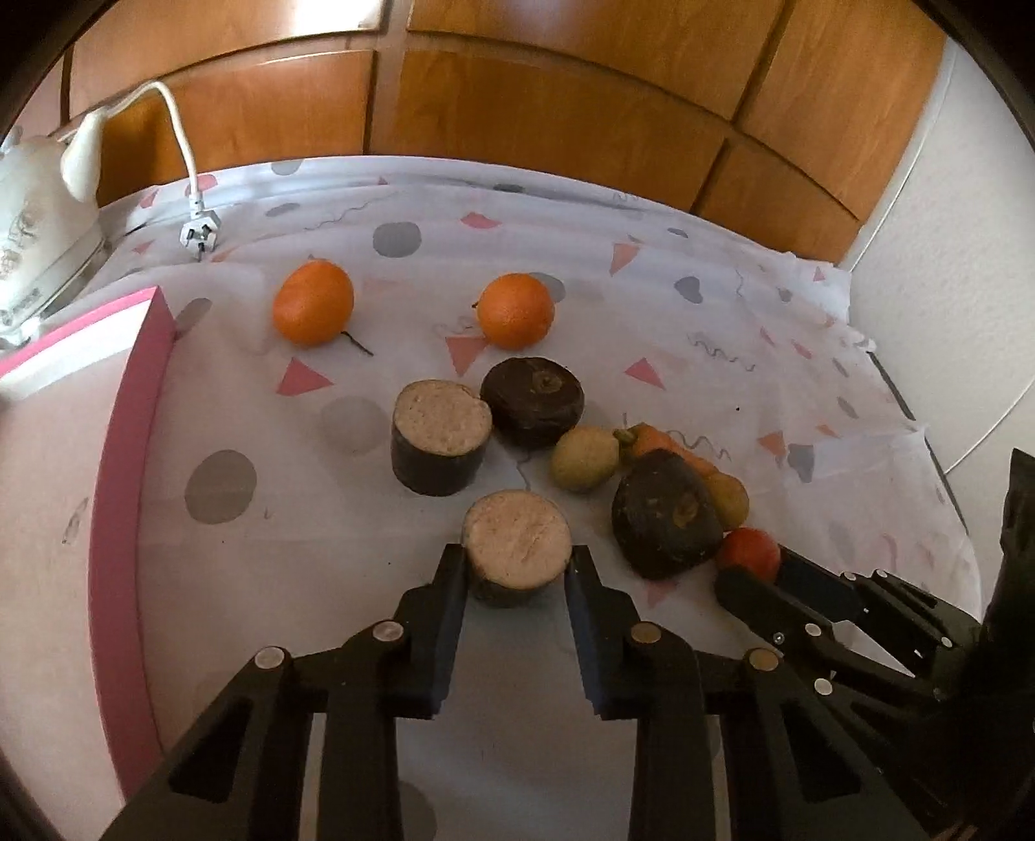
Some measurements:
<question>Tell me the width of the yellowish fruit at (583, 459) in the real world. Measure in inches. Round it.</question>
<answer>1</answer>
